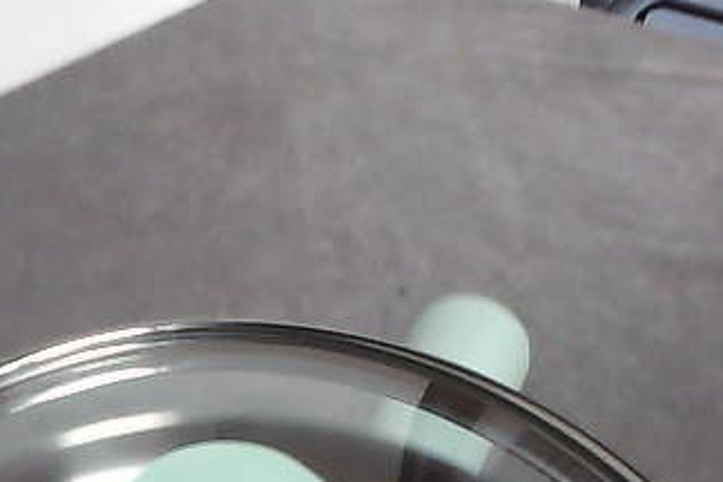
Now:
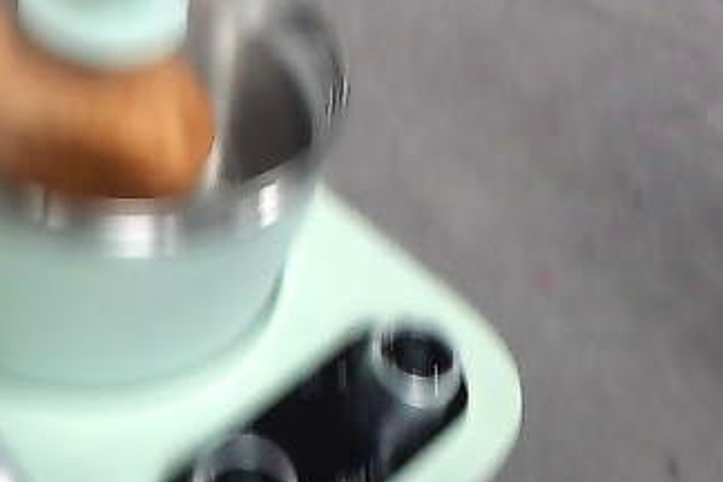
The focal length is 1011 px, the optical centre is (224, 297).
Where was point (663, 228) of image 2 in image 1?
out of view
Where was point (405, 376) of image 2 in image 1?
out of view
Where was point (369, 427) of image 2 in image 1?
out of view
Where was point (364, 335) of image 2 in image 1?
out of view
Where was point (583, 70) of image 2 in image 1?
out of view
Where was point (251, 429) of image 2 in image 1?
out of view
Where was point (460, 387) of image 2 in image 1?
out of view
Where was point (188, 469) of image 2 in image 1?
out of view
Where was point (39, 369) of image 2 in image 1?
out of view
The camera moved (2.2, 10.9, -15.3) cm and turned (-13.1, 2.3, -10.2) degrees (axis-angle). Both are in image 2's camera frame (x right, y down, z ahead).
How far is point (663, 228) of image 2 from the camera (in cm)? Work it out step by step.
In image 1: out of view, so can't triangulate
Estimated depth ≈ 51.9 cm
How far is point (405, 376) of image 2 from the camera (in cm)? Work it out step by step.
In image 1: out of view, so can't triangulate
Estimated depth ≈ 34.4 cm
